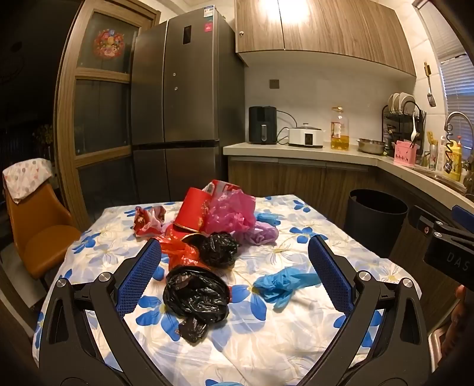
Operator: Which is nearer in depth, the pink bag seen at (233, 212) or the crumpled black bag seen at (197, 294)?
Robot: the crumpled black bag
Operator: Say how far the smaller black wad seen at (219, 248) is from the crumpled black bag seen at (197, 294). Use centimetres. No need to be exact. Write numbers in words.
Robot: nine centimetres
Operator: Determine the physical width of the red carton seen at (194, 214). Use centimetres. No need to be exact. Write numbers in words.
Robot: five centimetres
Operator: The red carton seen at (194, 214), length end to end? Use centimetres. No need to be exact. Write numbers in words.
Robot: nine centimetres
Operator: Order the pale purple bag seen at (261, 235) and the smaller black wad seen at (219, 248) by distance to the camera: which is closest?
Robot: the smaller black wad
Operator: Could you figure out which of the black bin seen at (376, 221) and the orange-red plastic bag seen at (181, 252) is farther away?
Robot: the black bin
